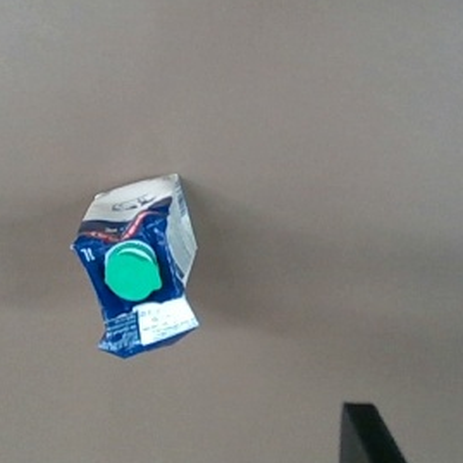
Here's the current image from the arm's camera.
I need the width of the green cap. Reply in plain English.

It measures about 32 millimetres.

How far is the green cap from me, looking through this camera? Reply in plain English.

Approximately 389 millimetres.

